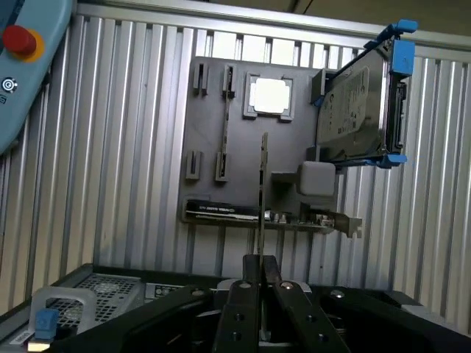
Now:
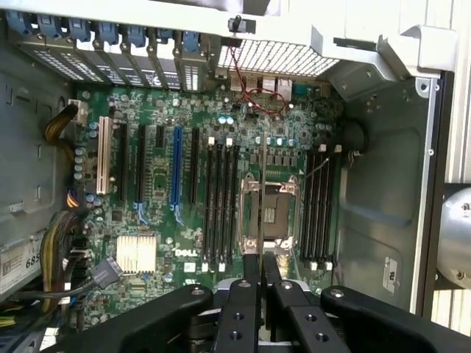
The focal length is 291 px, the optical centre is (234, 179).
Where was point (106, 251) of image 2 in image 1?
out of view
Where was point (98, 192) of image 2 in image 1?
out of view
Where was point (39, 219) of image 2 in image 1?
out of view
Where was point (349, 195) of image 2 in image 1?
out of view
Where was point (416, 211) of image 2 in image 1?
out of view
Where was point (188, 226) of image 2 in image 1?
out of view
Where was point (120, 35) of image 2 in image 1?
out of view
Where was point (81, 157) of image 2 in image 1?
out of view
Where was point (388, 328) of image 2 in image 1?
on the gripper
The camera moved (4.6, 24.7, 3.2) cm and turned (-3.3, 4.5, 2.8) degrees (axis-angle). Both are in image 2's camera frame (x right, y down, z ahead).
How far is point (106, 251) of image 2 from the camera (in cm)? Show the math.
In image 1: out of view, so can't triangulate
Depth ≈ 34.4 cm
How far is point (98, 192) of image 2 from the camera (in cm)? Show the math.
In image 1: out of view, so can't triangulate
Depth ≈ 32.4 cm
